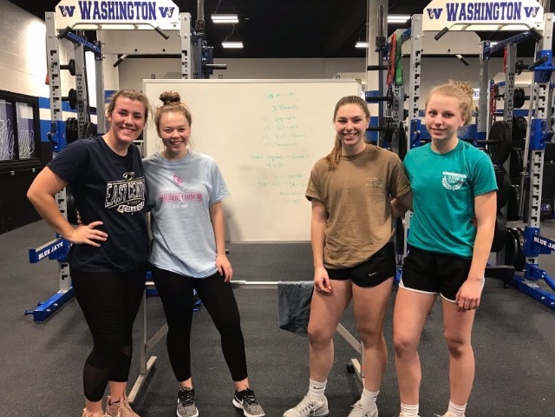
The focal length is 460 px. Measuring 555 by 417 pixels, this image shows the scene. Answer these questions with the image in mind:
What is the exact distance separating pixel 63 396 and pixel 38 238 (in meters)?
4.25

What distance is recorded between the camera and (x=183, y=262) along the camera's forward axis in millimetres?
1880

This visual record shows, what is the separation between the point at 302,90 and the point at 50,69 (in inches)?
79.1

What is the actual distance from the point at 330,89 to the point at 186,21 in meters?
1.43

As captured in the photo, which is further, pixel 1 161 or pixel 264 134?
pixel 1 161

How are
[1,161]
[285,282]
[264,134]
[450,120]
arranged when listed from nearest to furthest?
[450,120], [285,282], [264,134], [1,161]

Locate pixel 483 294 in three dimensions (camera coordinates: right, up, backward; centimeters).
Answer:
(170, -70, -380)

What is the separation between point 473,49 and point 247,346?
4.34m

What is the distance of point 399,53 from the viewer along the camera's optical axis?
3.79 meters

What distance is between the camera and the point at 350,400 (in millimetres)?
2242

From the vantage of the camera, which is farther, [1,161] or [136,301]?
[1,161]

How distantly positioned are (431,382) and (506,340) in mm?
823

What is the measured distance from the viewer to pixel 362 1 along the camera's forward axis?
7933 mm

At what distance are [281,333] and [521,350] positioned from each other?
4.86 ft

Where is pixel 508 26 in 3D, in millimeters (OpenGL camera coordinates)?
(1787, 1405, -3569)

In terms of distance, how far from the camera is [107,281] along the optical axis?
1.75m

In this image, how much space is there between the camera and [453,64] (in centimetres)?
1220

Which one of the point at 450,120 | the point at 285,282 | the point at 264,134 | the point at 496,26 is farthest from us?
the point at 496,26

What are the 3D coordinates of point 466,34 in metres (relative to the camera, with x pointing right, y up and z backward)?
(2.16, 1.99, -5.29)

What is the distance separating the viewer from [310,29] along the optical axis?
1096cm

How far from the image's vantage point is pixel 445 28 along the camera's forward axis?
359 centimetres

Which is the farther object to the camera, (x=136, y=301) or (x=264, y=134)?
(x=264, y=134)

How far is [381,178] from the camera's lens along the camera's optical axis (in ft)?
5.78
